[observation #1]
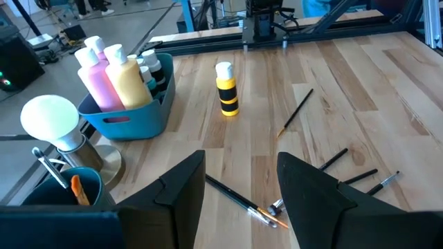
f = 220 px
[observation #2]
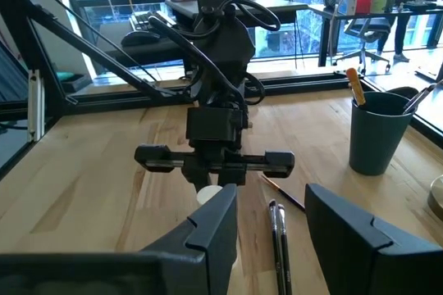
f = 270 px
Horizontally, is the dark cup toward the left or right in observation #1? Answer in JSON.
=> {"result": "left"}
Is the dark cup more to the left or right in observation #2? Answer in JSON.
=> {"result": "right"}
